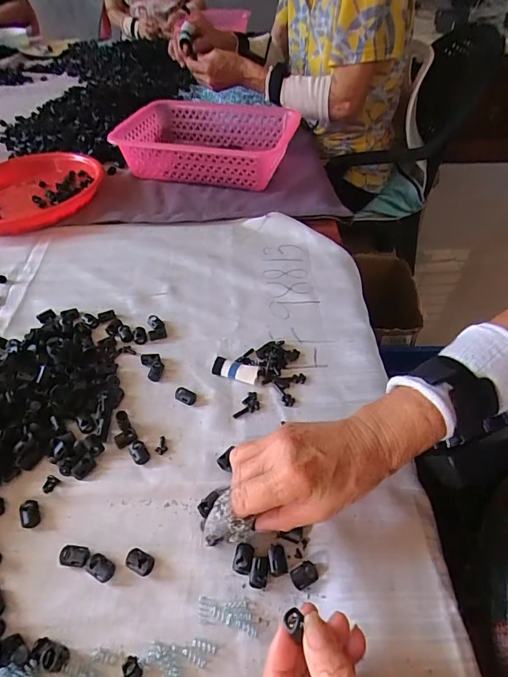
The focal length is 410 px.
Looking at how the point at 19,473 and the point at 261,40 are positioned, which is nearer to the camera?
the point at 19,473

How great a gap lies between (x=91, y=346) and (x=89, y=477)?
0.143 m

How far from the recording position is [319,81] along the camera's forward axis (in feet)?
1.938

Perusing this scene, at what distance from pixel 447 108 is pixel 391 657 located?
82.6 centimetres

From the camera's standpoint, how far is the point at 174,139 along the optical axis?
0.751m

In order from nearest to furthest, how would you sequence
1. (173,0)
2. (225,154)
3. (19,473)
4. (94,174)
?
(19,473) < (225,154) < (94,174) < (173,0)

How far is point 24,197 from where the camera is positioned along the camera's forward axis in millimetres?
662

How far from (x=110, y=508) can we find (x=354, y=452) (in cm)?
20.5

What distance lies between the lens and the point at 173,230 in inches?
23.74

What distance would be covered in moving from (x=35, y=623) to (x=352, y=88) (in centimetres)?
70.4

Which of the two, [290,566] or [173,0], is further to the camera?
[173,0]

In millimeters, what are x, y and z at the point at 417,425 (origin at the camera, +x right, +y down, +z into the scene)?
(117, 62, 290)

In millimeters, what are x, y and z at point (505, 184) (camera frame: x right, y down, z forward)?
(713, -435, 1153)

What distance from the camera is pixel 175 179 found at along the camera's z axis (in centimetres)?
67.5

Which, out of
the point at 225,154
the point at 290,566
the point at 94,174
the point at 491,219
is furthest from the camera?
the point at 491,219

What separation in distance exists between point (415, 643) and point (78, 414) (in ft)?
1.062

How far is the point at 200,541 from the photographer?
0.319 metres

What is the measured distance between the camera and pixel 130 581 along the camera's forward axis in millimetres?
300

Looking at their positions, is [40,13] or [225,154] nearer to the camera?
[225,154]

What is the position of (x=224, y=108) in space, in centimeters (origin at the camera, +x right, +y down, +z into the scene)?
(-5.0, -38.5, 68.1)

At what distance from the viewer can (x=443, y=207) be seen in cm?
120.8

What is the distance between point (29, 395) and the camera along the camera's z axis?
386 millimetres

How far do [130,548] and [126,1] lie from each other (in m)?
1.406
